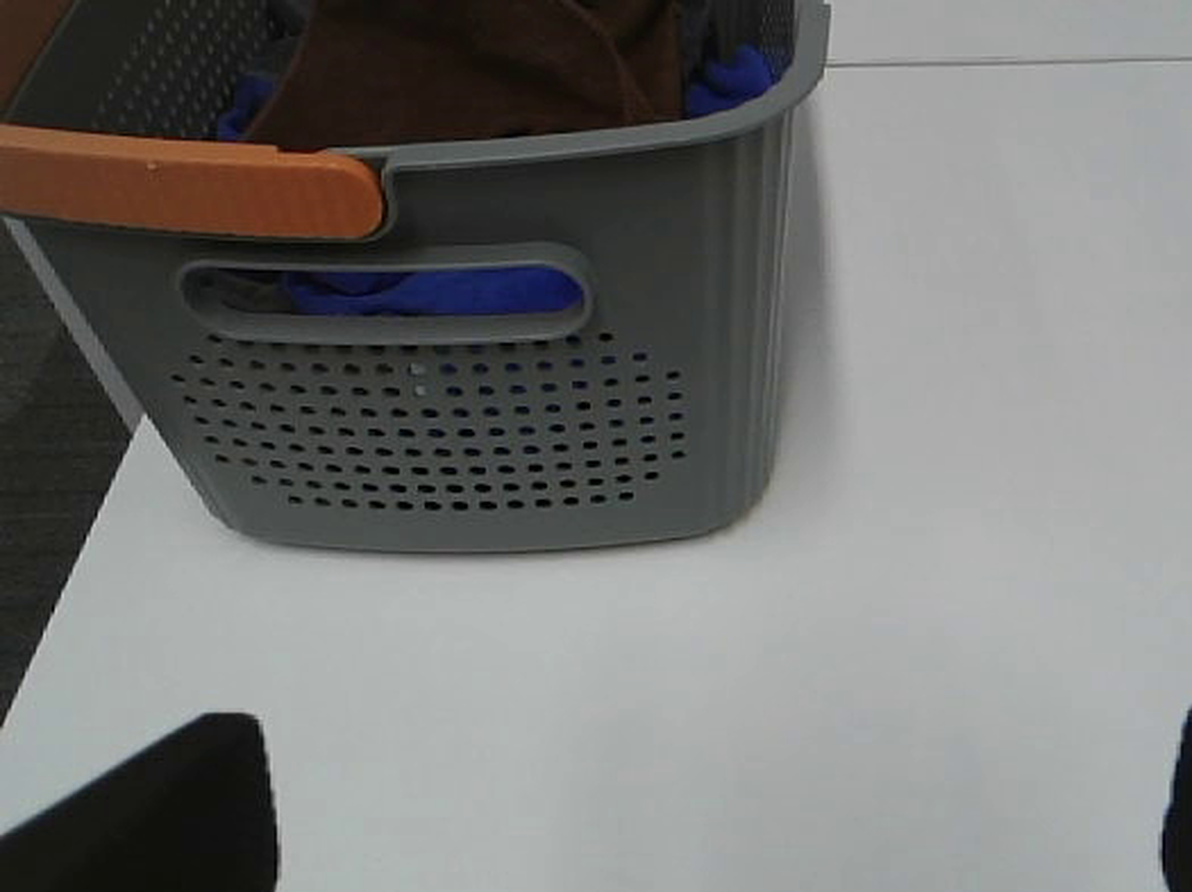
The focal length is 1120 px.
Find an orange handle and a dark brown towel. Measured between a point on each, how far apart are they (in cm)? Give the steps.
Orange handle: at (182, 182), depth ≈ 30.0 cm
Dark brown towel: at (489, 69), depth ≈ 47.6 cm
Difference in the image plane ≈ 10.7 cm
Depth difference = 47.6 − 30.0 = 17.6 cm
Distance = √(difference in the image plane² + depth difference²) = √(10.7² + 17.6²) = 20.6 cm
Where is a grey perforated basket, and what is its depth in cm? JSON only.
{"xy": [489, 409], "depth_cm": 37.6}
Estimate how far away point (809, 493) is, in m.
0.46
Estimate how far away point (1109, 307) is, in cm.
53.6
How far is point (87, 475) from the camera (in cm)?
140.9
